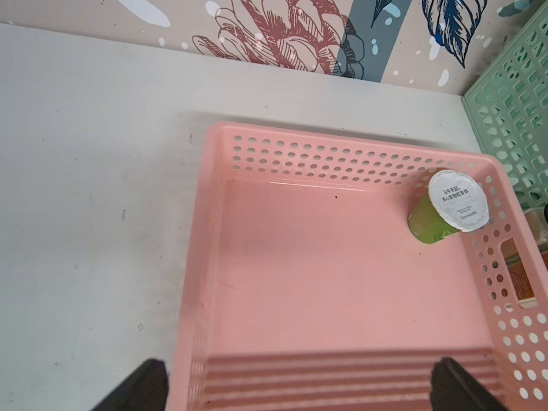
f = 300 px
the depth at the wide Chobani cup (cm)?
The wide Chobani cup lies at roughly 31.9 centimetres from the camera.
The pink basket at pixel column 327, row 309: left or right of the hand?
The pink basket lies to the gripper's right.
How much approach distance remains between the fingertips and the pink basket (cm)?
Looking down the gripper's axis, the fingertips are behind the pink basket by 16.8 centimetres.
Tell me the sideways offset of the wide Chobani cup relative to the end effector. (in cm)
Laterally, the wide Chobani cup lies away from the gripper tips by 16.1 centimetres to the right.
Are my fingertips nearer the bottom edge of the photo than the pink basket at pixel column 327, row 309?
Yes.
